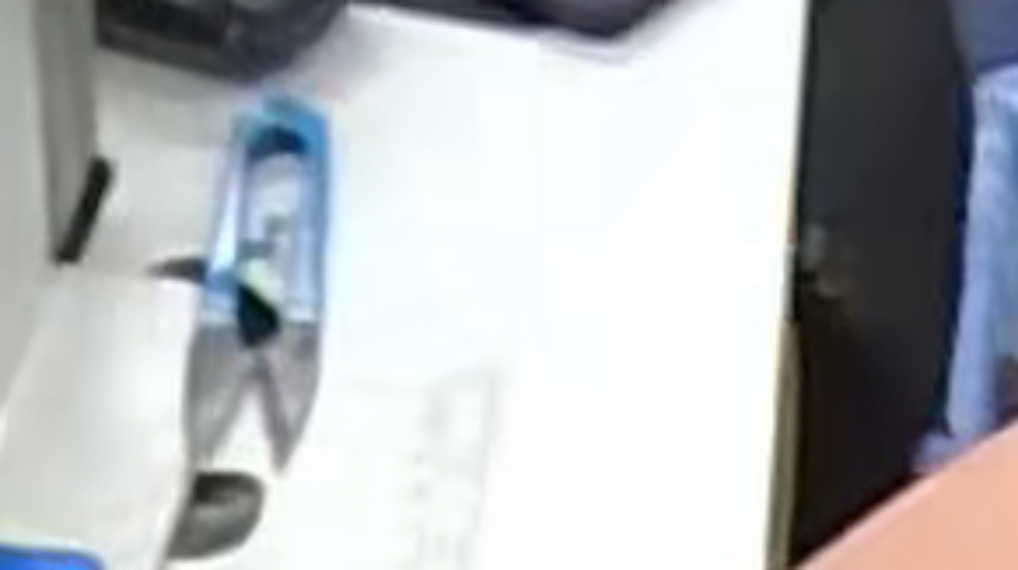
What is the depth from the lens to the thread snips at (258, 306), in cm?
58.9
